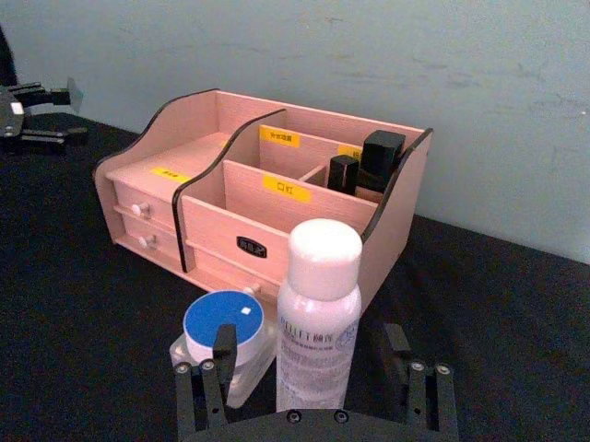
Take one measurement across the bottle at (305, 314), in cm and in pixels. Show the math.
Real size ≈ 4.0 cm
Endpoints: (277, 314), (358, 316)
Size in the image = √((358 − 277)² + (316 − 314)²) = 81 px
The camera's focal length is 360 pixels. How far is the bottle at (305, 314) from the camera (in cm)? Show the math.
Distance from the camera = focal length × real size / size in the image = 360 × 4.0 / 81 = 17.8 cm
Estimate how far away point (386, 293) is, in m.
0.35
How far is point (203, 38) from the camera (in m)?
0.55
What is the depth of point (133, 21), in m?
0.61
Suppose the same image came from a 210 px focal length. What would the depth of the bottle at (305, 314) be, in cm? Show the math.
Distance from the camera = focal length × real size / size in the image = 210 × 4.0 / 81 = 10.4 cm
